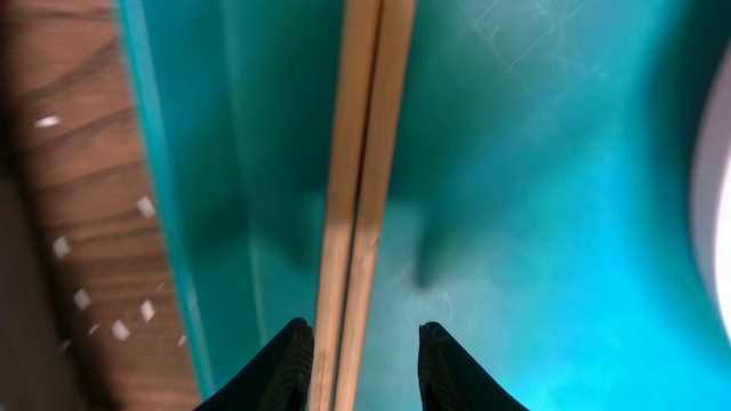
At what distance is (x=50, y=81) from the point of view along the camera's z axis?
0.099 m

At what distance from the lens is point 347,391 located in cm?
12.2

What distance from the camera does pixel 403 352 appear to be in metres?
0.123

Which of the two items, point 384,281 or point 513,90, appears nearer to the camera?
point 513,90

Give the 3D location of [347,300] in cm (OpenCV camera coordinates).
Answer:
(-0.6, 2.8, 10.9)

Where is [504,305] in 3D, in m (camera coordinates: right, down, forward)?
(0.042, 0.030, 0.112)

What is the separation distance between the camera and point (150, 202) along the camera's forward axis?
0.111m

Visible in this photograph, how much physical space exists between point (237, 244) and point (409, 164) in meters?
0.055

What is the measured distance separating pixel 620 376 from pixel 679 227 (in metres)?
0.053

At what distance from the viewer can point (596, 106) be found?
0.290 feet

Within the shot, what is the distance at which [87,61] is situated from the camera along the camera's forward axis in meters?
0.096

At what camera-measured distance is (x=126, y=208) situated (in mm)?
112

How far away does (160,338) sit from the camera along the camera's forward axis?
0.132 m

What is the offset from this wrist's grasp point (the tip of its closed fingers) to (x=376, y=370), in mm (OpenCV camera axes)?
(4, 23, 32)

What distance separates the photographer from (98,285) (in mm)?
125

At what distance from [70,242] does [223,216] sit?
58mm

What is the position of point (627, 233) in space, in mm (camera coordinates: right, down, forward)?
(71, 7, 100)

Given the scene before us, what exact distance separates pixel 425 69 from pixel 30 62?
0.338ft

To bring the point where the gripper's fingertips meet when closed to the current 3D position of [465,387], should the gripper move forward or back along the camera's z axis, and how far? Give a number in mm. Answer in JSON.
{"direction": "back", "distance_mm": 34}

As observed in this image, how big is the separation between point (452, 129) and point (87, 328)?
14.4cm

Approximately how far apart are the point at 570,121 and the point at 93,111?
12.6 cm

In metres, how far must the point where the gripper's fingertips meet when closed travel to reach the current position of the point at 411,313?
0.026

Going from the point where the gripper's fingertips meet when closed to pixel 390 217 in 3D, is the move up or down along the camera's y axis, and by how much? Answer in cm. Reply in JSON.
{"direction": "up", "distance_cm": 3.1}

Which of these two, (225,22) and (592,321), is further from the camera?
(592,321)

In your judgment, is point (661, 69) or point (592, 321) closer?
point (661, 69)
